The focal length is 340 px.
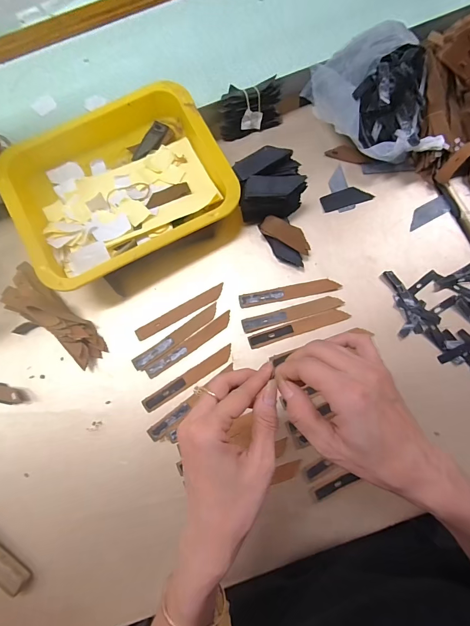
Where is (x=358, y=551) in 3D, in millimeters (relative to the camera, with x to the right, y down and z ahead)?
(122, 237, 332)

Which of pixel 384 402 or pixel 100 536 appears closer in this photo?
pixel 384 402

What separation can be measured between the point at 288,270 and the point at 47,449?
368 millimetres

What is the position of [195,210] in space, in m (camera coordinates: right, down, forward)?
(-0.050, -0.129, 0.421)

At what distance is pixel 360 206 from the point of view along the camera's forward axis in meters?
0.44

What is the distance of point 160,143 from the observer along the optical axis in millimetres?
440

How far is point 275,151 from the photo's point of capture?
40.5cm

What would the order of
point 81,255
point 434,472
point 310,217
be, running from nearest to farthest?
point 434,472 → point 81,255 → point 310,217

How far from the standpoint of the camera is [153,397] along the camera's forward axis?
1.326ft

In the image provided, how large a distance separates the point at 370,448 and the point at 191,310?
0.27 metres

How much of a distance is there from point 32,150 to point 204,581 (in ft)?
1.53

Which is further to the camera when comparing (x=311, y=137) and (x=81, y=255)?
(x=311, y=137)

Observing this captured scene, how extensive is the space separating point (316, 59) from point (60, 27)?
0.37m

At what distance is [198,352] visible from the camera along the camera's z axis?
0.41 metres

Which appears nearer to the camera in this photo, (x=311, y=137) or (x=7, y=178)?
(x=7, y=178)

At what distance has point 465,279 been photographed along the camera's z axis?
405mm

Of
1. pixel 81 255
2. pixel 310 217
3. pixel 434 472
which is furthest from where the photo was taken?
pixel 310 217

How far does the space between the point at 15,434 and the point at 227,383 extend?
31.0 centimetres

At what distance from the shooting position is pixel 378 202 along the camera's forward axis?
0.44m

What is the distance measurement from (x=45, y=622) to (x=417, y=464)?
17.12 inches

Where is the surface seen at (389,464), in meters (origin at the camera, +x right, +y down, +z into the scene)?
(0.101, 0.099, 0.220)

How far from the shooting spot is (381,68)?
392mm

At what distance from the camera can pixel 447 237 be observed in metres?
0.42
